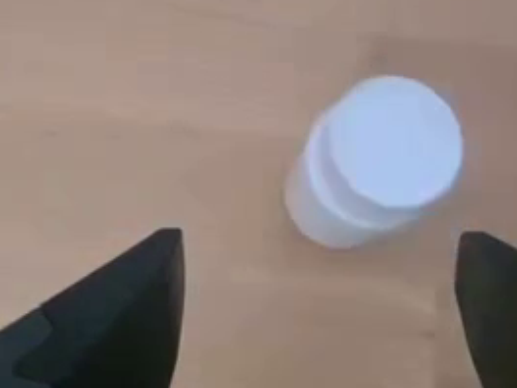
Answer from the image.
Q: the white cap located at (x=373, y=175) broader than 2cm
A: Yes.
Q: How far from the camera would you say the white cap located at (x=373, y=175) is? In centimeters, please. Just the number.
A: 16.2
